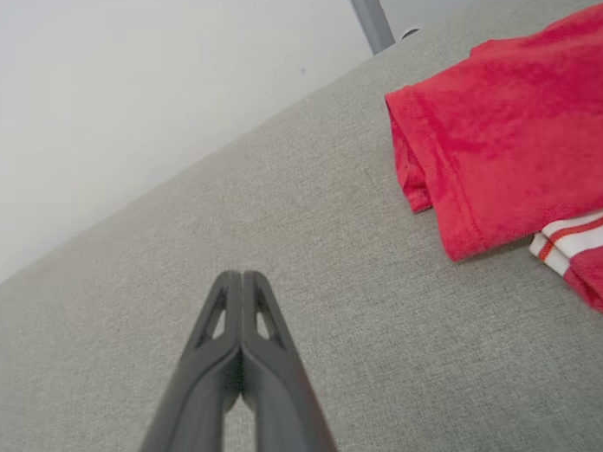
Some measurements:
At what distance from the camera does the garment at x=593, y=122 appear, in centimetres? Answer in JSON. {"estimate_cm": 23.2}
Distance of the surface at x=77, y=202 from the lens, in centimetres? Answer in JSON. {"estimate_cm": 73.7}
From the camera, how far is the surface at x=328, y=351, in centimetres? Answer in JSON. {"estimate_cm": 24.5}
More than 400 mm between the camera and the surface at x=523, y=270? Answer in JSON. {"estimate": false}
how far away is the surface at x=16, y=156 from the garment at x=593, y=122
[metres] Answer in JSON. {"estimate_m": 0.757}
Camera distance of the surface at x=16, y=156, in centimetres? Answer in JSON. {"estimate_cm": 65.5}
